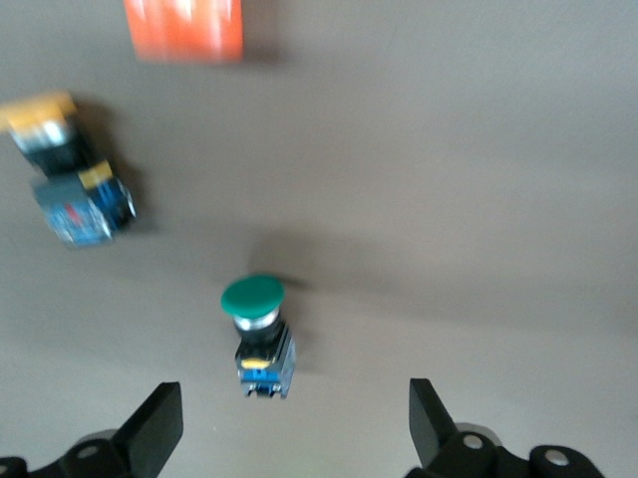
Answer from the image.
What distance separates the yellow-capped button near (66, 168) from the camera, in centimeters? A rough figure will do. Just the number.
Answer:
21
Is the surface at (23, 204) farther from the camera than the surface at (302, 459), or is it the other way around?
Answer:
surface at (302, 459)
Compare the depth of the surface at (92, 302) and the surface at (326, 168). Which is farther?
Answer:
surface at (92, 302)
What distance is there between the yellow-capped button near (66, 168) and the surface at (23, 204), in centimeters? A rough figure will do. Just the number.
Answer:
8
